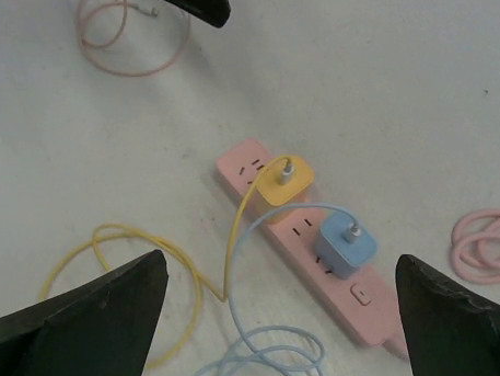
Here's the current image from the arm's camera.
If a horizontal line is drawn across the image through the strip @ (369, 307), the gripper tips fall above it.
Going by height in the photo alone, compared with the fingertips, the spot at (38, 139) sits higher.
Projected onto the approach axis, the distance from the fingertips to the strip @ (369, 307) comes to 75 mm.
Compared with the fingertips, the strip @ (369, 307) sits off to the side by 61 mm right.
